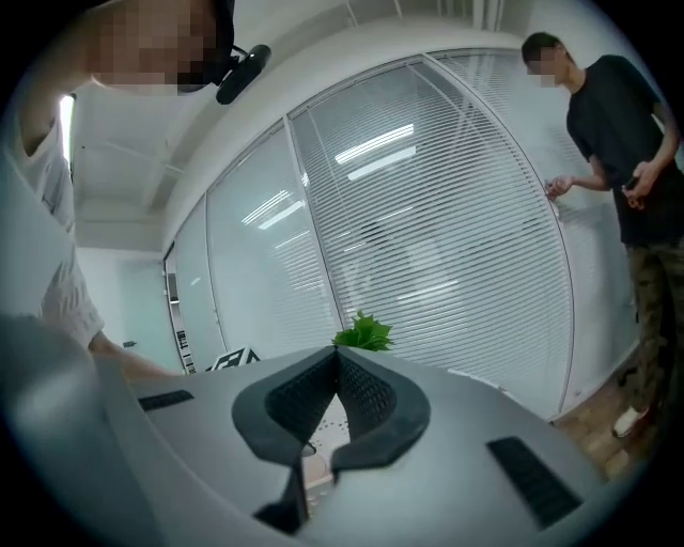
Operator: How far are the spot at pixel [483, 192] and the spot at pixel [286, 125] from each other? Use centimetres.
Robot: 123.0 centimeters
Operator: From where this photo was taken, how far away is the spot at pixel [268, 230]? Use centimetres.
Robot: 89.4 centimeters
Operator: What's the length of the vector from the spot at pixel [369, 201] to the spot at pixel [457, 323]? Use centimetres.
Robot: 63.2 centimeters
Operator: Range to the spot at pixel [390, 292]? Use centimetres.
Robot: 64.7 centimeters
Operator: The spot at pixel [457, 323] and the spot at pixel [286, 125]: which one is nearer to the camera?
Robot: The spot at pixel [457, 323]
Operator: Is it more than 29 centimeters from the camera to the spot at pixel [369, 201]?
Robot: Yes
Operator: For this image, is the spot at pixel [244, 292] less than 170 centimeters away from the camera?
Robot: Yes
